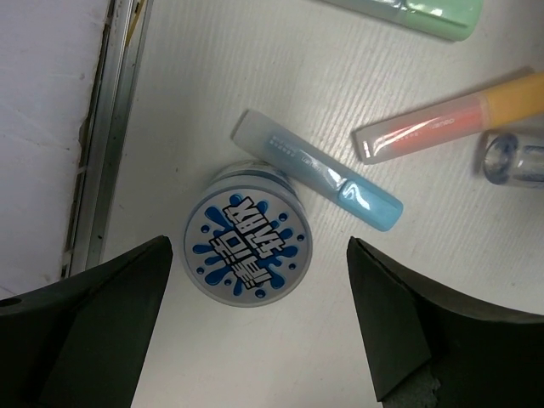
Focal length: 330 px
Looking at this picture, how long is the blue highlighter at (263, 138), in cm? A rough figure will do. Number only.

12

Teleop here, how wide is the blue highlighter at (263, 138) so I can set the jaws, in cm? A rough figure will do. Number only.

2

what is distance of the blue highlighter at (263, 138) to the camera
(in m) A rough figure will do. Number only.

0.20

